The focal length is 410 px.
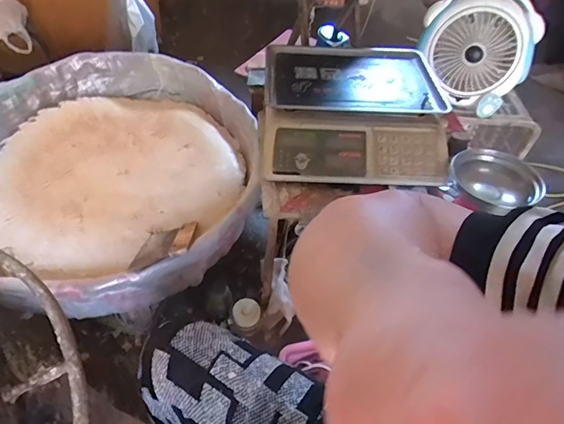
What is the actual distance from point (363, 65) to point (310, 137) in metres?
0.253

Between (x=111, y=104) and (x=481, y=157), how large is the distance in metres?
0.977

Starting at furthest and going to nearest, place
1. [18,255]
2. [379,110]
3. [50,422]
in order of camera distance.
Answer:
[18,255], [379,110], [50,422]

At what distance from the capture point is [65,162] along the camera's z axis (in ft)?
3.311

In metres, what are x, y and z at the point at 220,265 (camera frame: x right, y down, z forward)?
(-0.187, 0.162, 1.230)

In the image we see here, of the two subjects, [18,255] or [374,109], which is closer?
[374,109]

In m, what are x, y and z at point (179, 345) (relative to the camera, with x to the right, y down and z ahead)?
(-0.136, 0.178, 0.541)

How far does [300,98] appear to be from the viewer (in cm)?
72.9

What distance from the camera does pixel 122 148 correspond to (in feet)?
3.502

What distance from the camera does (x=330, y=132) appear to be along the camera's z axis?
71.9 centimetres

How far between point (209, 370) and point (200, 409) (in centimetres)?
4.6

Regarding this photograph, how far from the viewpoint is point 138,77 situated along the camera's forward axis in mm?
1212

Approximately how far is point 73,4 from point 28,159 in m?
0.859

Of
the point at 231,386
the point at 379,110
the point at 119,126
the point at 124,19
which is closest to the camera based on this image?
the point at 231,386

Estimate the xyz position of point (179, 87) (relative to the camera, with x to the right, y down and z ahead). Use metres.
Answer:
(-0.302, -0.367, 1.198)

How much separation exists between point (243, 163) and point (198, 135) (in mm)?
152

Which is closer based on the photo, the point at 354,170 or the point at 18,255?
the point at 354,170

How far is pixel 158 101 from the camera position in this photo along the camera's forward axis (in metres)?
1.199

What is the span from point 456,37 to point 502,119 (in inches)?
9.35

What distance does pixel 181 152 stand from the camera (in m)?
1.059

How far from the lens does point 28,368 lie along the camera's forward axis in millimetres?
1039

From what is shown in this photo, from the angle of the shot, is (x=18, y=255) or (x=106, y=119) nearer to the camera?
(x=18, y=255)

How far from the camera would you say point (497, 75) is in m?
1.008
